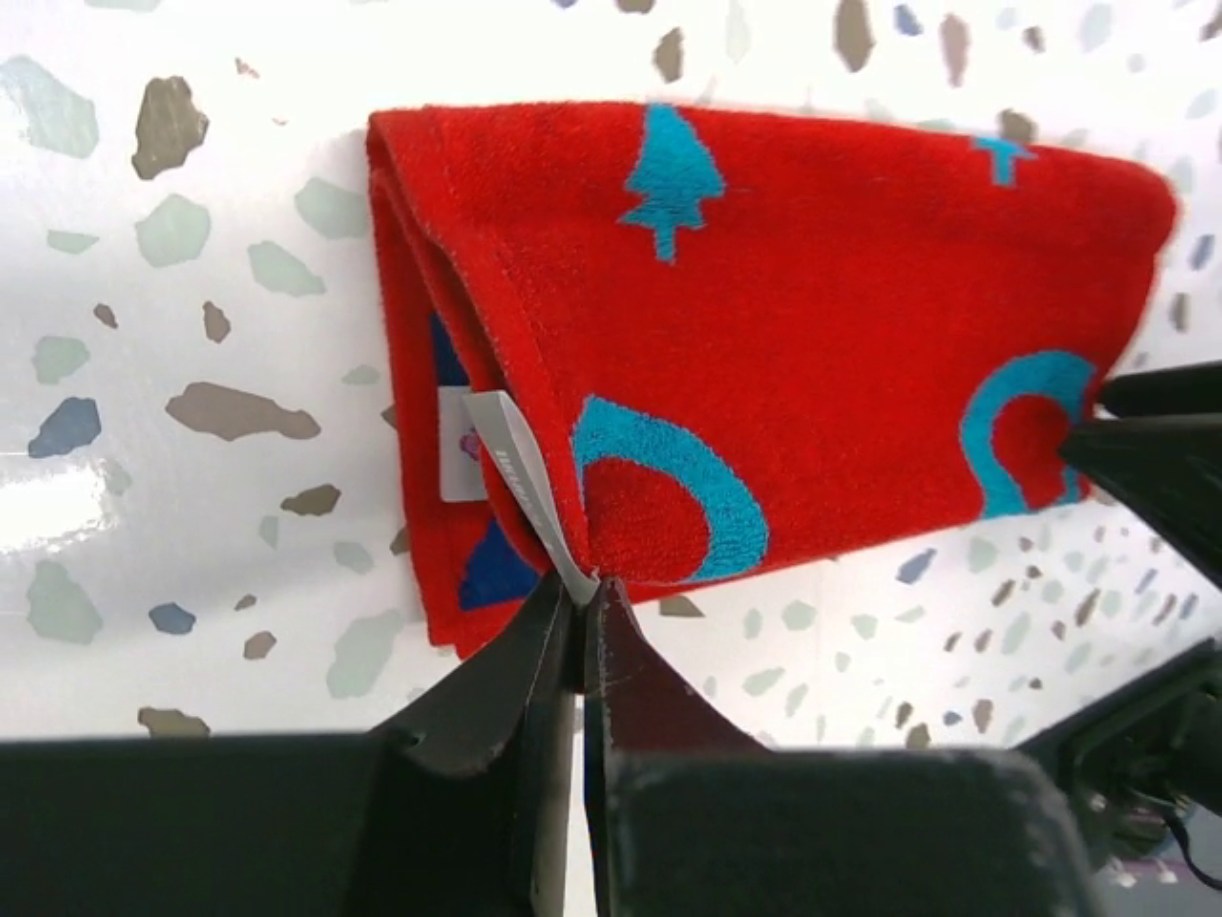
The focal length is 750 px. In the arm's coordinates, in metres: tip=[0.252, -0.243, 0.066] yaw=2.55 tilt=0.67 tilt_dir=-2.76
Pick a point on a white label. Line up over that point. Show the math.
White label: pixel (455, 459)
Spot straight below the gripper: (502, 499)
Error right in the image ≈ -0.011 m
Error up in the image ≈ 0.012 m
Image right, in the arm's axes = (cos(yaw), sin(yaw)) = (cos(2.55), sin(2.55)) = (-0.830, 0.558)
Image up, in the arm's axes = (-sin(yaw), cos(yaw)) = (-0.558, -0.830)
Move = error right × image right + error up × image up = -0.011 × (-0.830, 0.558) + 0.012 × (-0.558, -0.830) = (0.002, -0.016) m
Goal = tip + move = (0.252, -0.243) + (0.002, -0.016) = (0.254, -0.259) m
Distance to move = √(0.002² + (-0.016)²) = 0.016 m
Lined up to begin with (within 0.02 m)? 0.016 < 0.02, so yes
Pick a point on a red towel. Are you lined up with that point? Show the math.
Red towel: pixel (783, 342)
Spot straight below the gripper: (502, 499)
Error right in the image ≈ 0.080 m
Error up in the image ≈ 0.038 m
Image right, in the arm's axes = (cos(yaw), sin(yaw)) = (cos(2.55), sin(2.55)) = (-0.830, 0.558)
Image up, in the arm's axes = (-sin(yaw), cos(yaw)) = (-0.558, -0.830)
Move = error right × image right + error up × image up = 0.080 × (-0.830, 0.558) + 0.038 × (-0.558, -0.830) = (-0.088, 0.013) m
Goal = tip + move = (0.252, -0.243) + (-0.088, 0.013) = (0.164, -0.230) m
Distance to move = √((-0.088)² + 0.013²) = 0.089 m
Lined up (within 0.02 m)? 0.089 ≥ 0.02, so no
